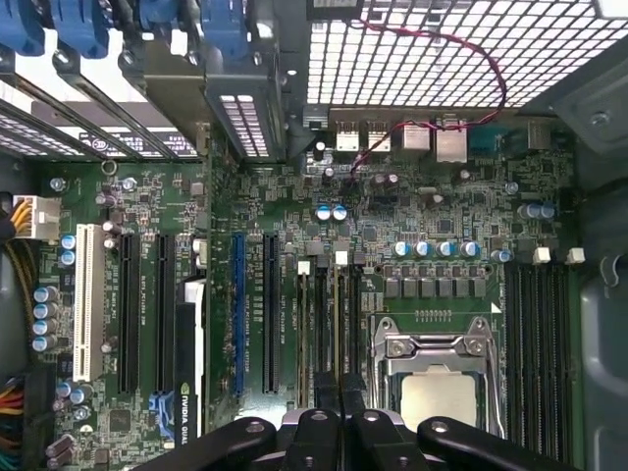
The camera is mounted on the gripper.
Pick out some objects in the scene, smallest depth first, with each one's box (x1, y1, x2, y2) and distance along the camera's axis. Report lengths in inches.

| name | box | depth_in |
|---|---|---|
| blue plastic latch | [51, 0, 109, 59] | 4.3 |
| blue plastic latch | [201, 0, 248, 60] | 4.3 |
| white PCI slot | [73, 224, 105, 382] | 8.3 |
| black PCIe slot | [117, 234, 140, 393] | 8.4 |
| blue silver capacitor | [31, 336, 57, 352] | 8.4 |
| blue silver capacitor | [32, 319, 58, 336] | 8.5 |
| blue silver capacitor | [33, 302, 59, 319] | 8.5 |
| blue silver capacitor | [60, 250, 76, 266] | 8.6 |
| blue silver capacitor | [60, 235, 77, 250] | 8.6 |
| blue PCIe slot | [232, 233, 245, 397] | 8.7 |
| black PCIe slot | [155, 235, 176, 392] | 8.7 |
| black PCIe slot | [263, 233, 281, 393] | 8.9 |
| blue silver capacitor | [460, 241, 481, 258] | 8.9 |
| blue silver capacitor | [436, 241, 453, 257] | 8.9 |
| blue silver capacitor | [414, 241, 431, 257] | 8.9 |
| blue silver capacitor | [491, 249, 513, 263] | 9.0 |
| blue silver capacitor | [517, 203, 541, 219] | 9.0 |

